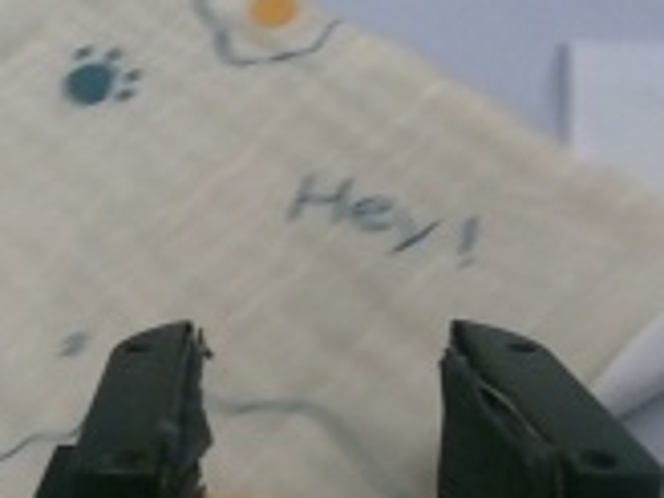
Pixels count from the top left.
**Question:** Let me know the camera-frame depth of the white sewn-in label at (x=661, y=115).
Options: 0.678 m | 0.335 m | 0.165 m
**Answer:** 0.165 m

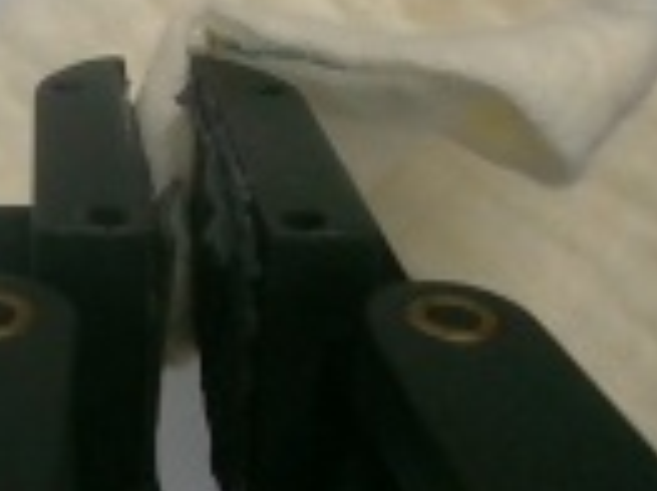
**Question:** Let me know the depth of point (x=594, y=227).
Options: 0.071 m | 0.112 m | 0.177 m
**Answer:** 0.177 m

